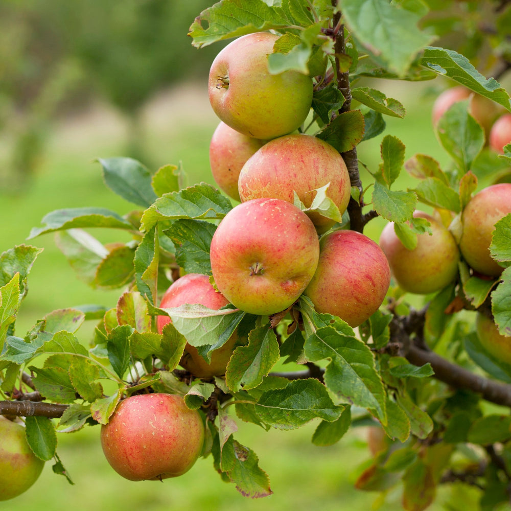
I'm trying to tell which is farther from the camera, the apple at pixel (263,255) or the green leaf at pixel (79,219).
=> the green leaf
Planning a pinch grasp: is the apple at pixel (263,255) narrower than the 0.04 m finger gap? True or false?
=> false
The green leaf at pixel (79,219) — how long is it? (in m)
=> Probably 0.075 m.
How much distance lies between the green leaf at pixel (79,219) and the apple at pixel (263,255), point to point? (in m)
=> Estimated: 0.200 m.
